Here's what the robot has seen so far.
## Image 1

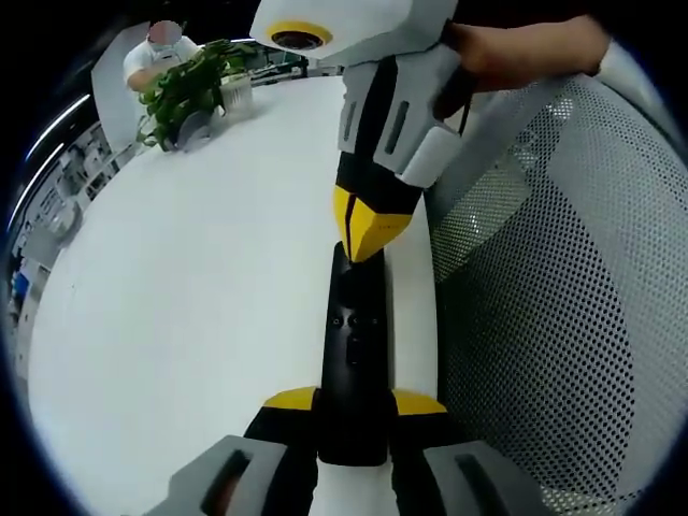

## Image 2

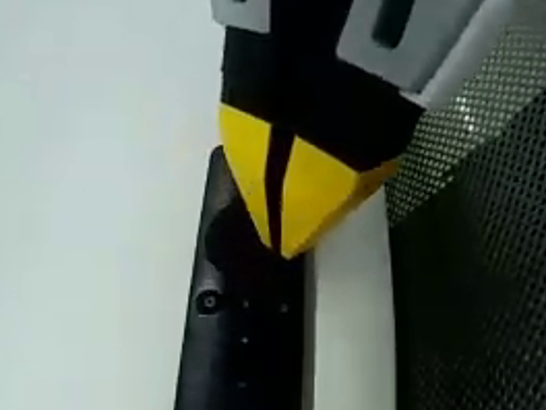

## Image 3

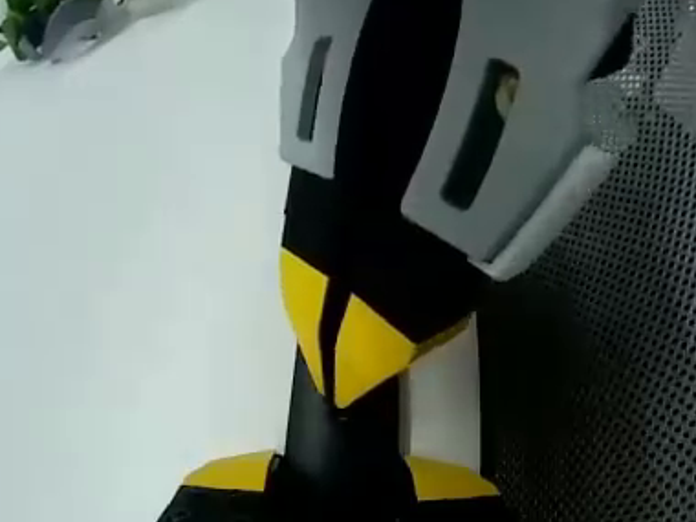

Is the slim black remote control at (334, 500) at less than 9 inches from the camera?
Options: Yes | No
Yes
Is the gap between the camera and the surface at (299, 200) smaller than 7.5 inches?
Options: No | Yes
Yes
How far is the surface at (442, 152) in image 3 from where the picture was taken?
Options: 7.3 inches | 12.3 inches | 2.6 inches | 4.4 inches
2.6 inches
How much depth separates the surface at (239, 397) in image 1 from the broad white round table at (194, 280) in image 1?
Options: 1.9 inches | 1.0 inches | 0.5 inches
1.9 inches
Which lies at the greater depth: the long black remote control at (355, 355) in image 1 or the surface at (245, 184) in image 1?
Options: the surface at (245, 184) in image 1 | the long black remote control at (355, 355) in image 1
the surface at (245, 184) in image 1
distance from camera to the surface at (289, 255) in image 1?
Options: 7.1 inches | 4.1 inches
7.1 inches
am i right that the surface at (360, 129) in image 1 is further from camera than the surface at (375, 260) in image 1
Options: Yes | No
No
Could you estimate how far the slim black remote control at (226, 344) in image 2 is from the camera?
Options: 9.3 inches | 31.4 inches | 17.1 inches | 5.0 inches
5.0 inches
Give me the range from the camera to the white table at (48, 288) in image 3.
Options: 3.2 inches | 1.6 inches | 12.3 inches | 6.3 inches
6.3 inches
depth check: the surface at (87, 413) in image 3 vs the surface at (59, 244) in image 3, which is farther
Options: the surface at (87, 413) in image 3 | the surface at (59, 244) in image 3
the surface at (59, 244) in image 3
